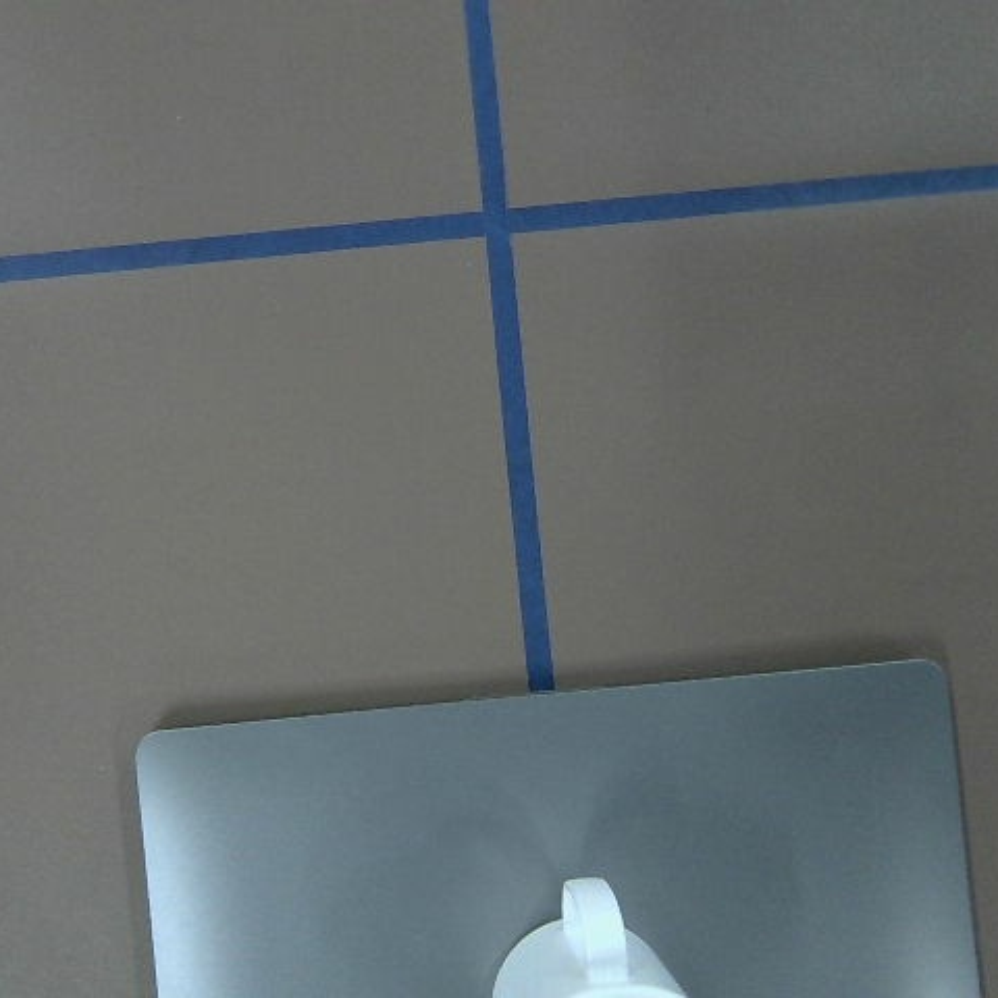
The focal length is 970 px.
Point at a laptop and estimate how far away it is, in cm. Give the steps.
Pixel: (381, 853)
Opposite edges: (148, 895), (962, 827)
Size in the image = sqrt((962 - 148)^2 + (895 - 827)^2) = 817 px
True size: about 29.7 cm
Depth = focal length * true size / size in the image = 970 * 29.7 / 817 = 35.3 cm
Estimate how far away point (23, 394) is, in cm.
37.1
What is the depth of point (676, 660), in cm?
36.2
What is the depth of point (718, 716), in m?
0.352
